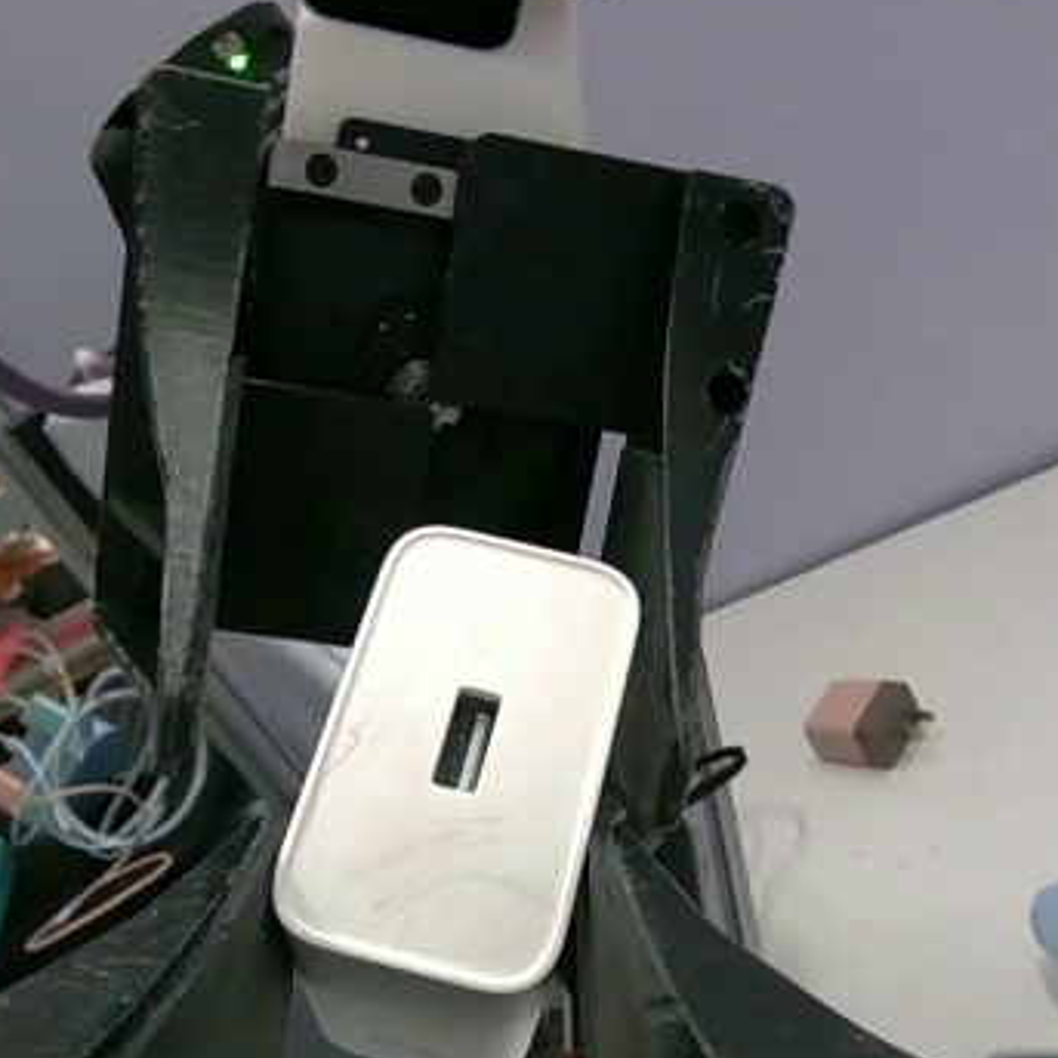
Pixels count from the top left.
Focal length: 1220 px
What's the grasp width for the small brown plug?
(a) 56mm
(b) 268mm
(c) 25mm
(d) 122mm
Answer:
a
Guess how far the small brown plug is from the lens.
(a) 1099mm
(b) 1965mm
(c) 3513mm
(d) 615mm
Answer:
d
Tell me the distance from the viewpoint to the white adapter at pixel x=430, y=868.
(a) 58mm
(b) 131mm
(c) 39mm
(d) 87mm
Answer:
b
